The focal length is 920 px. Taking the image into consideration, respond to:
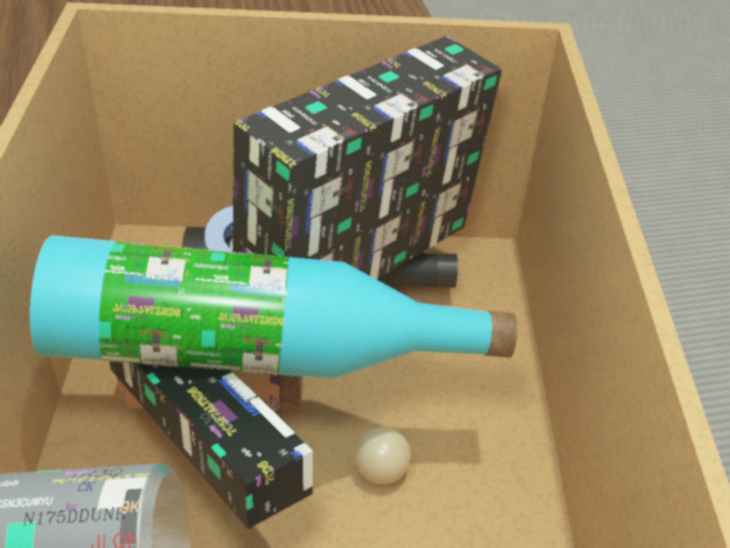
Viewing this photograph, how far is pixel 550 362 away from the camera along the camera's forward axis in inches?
28.41

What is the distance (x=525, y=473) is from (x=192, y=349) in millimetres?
269

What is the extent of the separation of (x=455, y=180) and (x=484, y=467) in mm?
224

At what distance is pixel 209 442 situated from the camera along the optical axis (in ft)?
1.752

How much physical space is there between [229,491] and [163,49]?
0.383m

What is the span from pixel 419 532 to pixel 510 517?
0.066 meters

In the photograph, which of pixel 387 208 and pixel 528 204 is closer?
pixel 387 208

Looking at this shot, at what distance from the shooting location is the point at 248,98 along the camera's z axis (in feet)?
2.543

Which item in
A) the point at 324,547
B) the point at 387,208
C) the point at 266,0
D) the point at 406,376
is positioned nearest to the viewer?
the point at 324,547

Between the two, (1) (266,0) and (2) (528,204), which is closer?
(2) (528,204)

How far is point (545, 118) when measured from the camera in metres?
0.768

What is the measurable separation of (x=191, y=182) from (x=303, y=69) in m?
0.157

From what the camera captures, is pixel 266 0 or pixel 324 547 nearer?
pixel 324 547

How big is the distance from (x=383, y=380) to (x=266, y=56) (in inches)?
10.99

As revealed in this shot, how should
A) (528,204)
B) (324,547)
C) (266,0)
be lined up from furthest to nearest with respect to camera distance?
(266,0)
(528,204)
(324,547)

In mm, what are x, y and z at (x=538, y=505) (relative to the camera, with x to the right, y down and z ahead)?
(124, 165, 656)

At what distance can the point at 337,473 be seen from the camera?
2.195 feet

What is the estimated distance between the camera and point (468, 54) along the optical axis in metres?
0.696

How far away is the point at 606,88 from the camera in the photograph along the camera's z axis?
229.1 cm

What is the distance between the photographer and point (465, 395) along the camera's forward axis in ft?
2.392

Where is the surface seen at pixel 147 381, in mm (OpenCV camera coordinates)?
(-138, 69, 586)

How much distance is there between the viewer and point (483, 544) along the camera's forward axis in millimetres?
631

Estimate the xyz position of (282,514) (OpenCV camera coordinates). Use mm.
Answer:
(-58, 167, 641)
